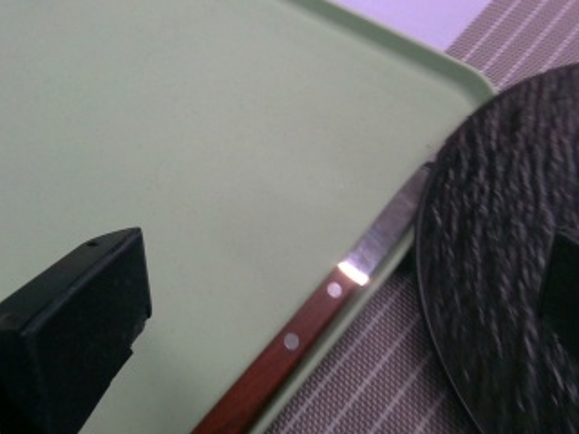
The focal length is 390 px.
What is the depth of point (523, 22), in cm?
23.3
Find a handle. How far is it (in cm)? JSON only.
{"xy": [232, 416], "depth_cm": 15.5}
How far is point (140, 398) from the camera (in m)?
0.167
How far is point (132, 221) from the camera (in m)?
0.204
